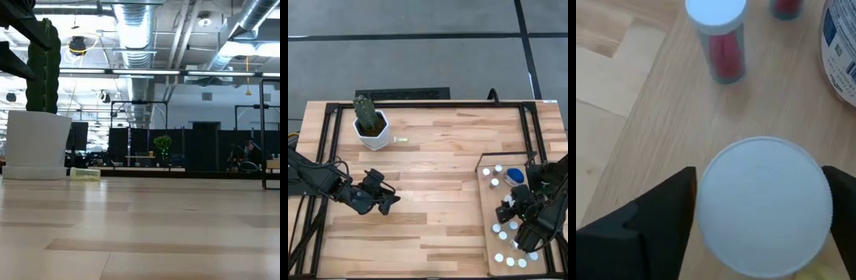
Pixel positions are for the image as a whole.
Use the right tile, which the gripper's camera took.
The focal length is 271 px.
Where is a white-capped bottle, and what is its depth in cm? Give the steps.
Position in the image: (765, 205)
Edge pixels: (697, 199), (832, 215)
Apparent span = √((832 - 697)² + (215 - 199)²) = 136 px
Real span ≈ 4.2 cm
Distance = focal length × real span / apparent span = 271 × 4.2 / 136 = 8.4 cm
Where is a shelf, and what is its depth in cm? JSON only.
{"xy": [656, 123], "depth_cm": 16.8}
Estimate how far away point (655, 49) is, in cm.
23.1
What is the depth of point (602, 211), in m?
0.158
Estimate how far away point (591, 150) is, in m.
0.214
